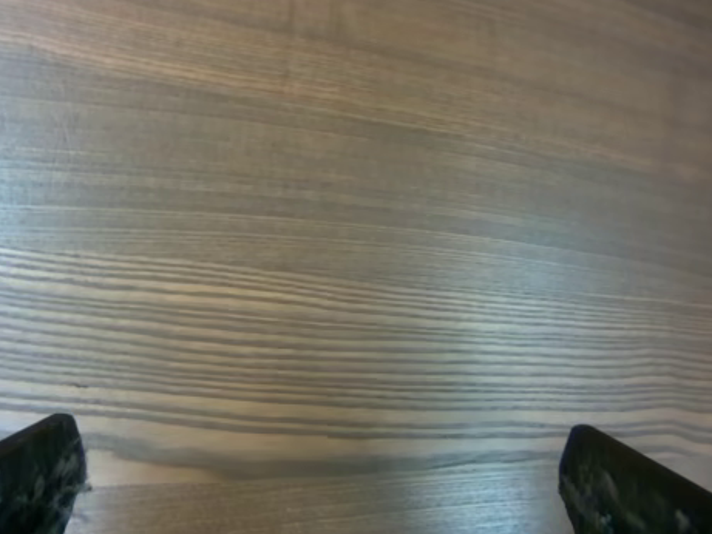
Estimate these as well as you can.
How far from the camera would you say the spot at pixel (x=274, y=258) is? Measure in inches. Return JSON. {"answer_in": 14.0}
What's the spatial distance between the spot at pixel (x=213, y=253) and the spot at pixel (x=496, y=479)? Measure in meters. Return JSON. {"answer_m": 0.296}
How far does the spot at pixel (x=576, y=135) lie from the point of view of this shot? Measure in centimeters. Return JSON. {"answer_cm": 45.1}
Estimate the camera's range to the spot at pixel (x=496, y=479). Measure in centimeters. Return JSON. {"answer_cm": 42.4}
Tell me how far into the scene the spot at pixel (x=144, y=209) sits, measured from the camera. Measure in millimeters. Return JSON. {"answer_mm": 325}
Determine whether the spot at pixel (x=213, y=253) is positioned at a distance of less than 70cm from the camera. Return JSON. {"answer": true}
